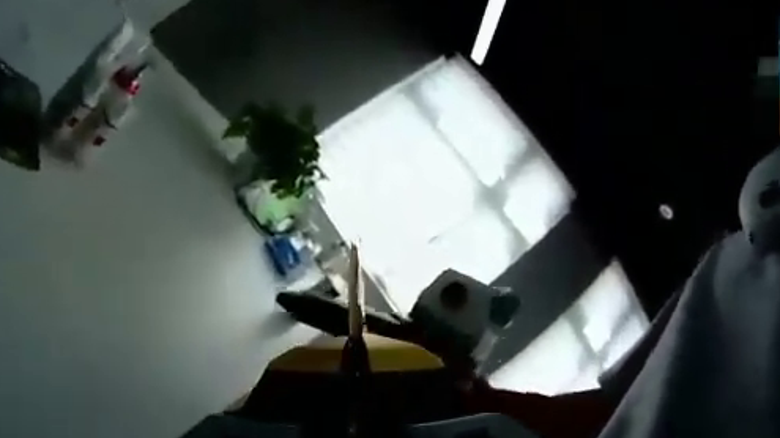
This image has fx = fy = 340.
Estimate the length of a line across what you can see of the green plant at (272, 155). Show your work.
Actual size ≈ 35.6 cm
Edges: (267, 104), (277, 195)
Size in the image = √((277 − 267)² + (195 − 104)²) = 92 px
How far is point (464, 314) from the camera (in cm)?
25.5
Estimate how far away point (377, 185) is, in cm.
267.1
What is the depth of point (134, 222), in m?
0.408
